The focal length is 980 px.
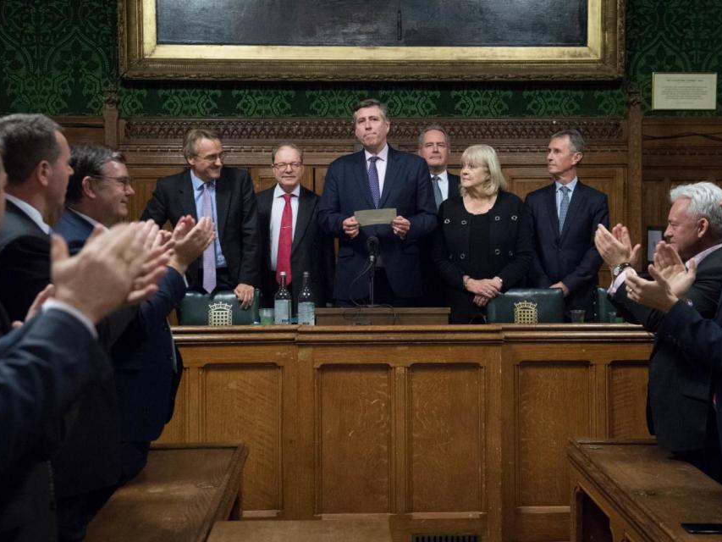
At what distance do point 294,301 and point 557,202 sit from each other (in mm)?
1630

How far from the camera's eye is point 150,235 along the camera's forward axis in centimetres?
234

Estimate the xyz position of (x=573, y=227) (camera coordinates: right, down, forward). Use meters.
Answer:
(1.21, -0.25, 5.57)

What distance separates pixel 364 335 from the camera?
14.3 ft

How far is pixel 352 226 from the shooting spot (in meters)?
5.12

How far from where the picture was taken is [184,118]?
289 inches

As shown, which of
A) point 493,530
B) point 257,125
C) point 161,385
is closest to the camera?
point 161,385

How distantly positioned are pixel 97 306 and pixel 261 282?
4.14 metres

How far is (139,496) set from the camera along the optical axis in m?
2.84

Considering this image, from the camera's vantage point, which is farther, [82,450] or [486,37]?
[486,37]

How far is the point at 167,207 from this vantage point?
5.55 meters

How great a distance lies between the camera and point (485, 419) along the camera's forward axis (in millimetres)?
4337

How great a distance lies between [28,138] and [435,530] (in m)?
2.70

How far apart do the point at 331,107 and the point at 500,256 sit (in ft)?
8.81

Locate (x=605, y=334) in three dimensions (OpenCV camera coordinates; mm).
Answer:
(1138, 293, 4529)

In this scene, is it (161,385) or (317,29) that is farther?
(317,29)

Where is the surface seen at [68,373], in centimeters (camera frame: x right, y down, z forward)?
(-44, 15, 146)

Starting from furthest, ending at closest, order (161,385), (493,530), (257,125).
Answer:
(257,125)
(493,530)
(161,385)

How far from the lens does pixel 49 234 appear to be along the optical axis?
2.29 metres

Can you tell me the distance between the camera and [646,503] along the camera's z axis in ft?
8.66

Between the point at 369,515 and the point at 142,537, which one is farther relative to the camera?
the point at 369,515

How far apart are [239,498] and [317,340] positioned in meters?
1.00

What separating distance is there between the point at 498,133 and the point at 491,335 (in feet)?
11.0
